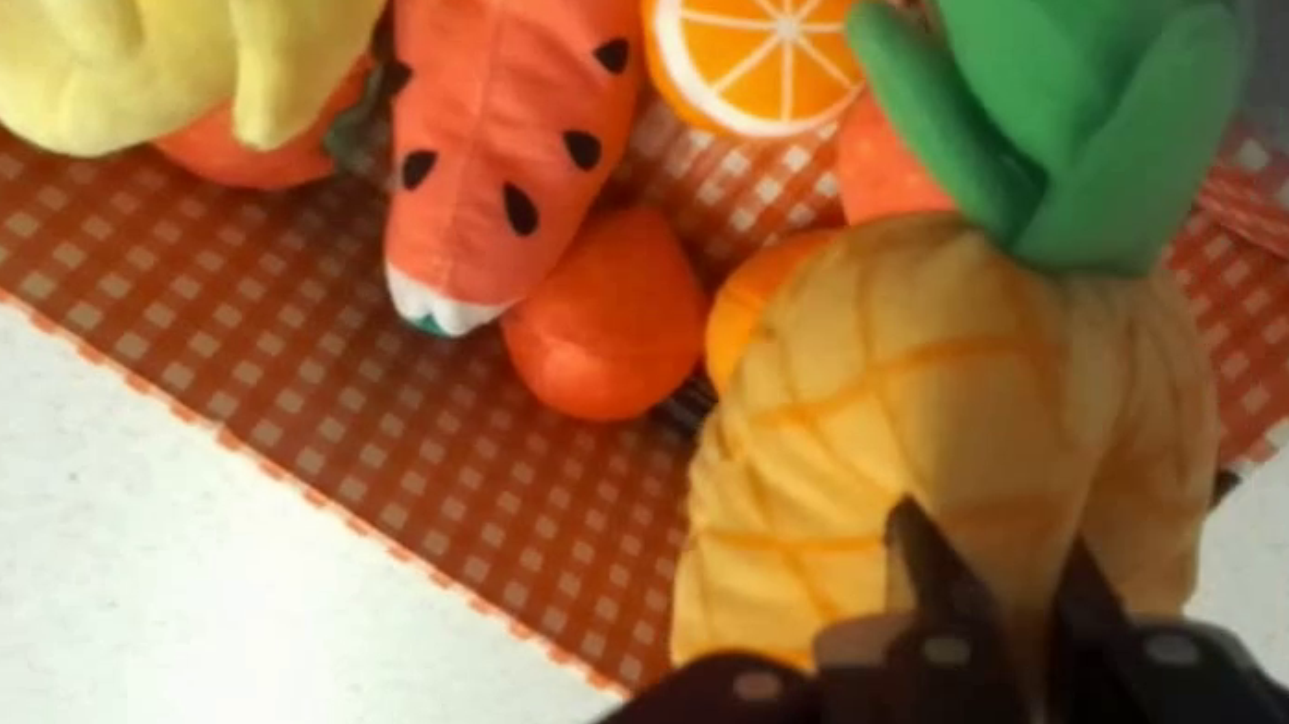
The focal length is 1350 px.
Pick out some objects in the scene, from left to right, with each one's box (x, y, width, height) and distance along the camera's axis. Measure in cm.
1. red plush fruit: [151, 57, 222, 135], 29.2 cm
2. red plush fruit: [500, 207, 209, 214], 30.8 cm
3. red plush fruit: [837, 92, 118, 135], 28.6 cm

